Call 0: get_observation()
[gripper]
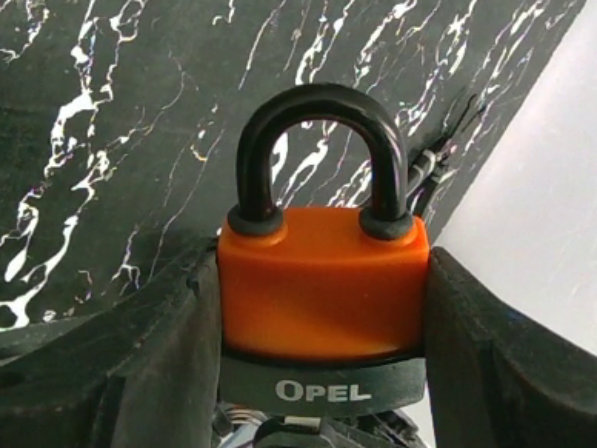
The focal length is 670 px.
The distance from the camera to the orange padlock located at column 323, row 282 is 0.130 m.
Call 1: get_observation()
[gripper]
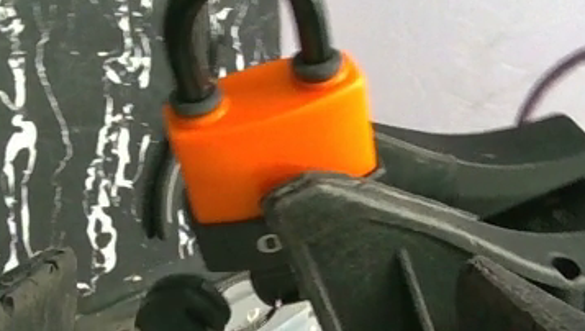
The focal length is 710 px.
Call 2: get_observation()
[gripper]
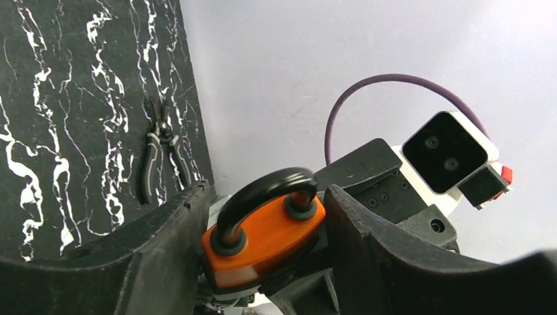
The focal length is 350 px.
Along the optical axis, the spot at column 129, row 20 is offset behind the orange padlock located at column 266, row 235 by 0.383 m.
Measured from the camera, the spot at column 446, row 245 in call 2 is 0.184 m away.
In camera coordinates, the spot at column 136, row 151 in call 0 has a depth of 0.282 m.
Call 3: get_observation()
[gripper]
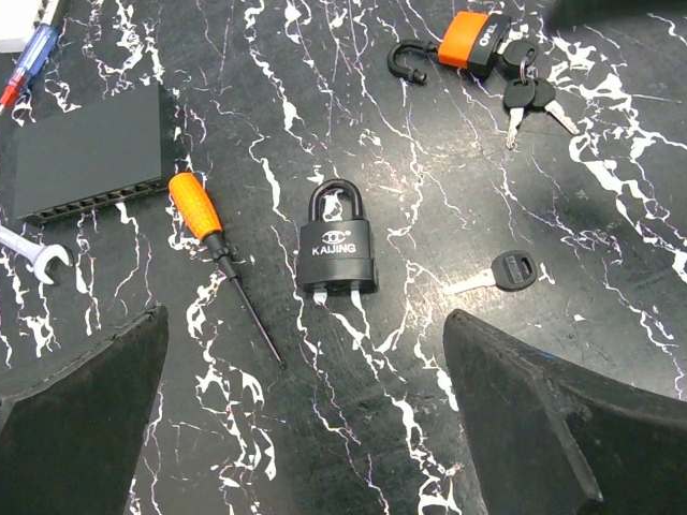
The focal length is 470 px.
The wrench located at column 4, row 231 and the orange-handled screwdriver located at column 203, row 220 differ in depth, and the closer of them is the orange-handled screwdriver.
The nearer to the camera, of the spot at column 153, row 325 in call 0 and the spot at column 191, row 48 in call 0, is the spot at column 153, row 325 in call 0.
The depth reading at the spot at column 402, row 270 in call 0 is 0.130 m.
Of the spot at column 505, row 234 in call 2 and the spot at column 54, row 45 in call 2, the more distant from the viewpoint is the spot at column 505, row 234 in call 2.
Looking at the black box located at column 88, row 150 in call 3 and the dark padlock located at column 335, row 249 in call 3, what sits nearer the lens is the dark padlock.
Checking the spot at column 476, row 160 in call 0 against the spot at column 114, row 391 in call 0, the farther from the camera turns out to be the spot at column 476, row 160 in call 0.
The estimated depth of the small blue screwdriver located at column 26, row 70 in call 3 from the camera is 0.475 m.
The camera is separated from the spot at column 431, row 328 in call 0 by 0.125 m.
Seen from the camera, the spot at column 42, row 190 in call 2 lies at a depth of 0.345 m.
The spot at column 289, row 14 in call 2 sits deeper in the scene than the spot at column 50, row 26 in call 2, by 0.253 m.
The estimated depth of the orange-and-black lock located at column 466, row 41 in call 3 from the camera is 0.362 m.
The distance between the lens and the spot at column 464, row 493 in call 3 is 0.299 m.
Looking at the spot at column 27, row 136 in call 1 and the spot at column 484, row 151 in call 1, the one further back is the spot at column 27, row 136 in call 1.
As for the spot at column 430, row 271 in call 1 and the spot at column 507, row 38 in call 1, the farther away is the spot at column 507, row 38 in call 1.
